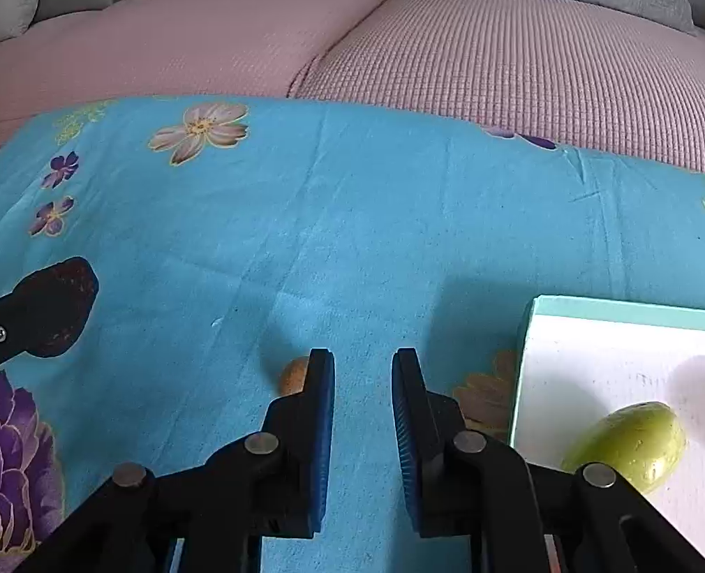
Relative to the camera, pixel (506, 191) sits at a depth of 10 inches.
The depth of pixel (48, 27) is 30 inches.
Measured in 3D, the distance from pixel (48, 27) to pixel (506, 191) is 47 inches.
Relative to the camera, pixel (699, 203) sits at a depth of 9 inches.
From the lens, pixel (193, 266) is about 9 inches away.
